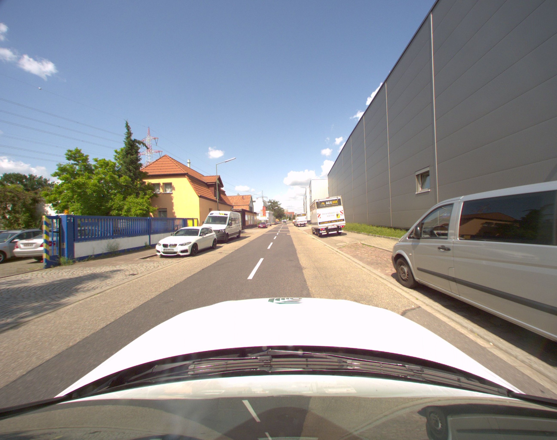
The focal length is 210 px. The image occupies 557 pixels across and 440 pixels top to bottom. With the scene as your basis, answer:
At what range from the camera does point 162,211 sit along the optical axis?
20.5m

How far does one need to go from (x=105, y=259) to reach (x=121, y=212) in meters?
7.20

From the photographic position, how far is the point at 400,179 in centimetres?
1333

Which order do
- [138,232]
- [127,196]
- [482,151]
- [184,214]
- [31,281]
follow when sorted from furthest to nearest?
1. [184,214]
2. [127,196]
3. [138,232]
4. [482,151]
5. [31,281]

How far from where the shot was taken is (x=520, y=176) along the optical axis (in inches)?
239

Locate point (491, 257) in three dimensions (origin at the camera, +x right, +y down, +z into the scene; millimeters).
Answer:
(2564, 470, 2558)

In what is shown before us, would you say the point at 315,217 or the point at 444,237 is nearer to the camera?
the point at 444,237

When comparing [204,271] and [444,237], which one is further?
[204,271]

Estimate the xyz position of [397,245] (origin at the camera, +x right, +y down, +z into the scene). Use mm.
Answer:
(2672, 604, 4829)

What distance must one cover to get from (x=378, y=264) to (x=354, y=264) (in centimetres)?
77

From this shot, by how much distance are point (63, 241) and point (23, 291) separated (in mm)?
3793

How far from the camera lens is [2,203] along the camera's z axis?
52.9 ft

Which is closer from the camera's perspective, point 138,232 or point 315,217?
point 138,232

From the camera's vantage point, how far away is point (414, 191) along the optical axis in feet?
38.3

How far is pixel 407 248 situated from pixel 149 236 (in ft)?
45.6

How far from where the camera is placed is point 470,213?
313 cm

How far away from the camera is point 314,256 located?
8653 millimetres

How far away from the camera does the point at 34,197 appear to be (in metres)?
16.7

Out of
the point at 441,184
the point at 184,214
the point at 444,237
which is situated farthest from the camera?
the point at 184,214

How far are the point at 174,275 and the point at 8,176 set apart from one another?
125 m

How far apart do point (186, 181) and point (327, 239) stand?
567 inches

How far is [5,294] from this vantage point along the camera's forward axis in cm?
498

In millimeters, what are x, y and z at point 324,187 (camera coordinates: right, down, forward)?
(10087, -7478, 49983)
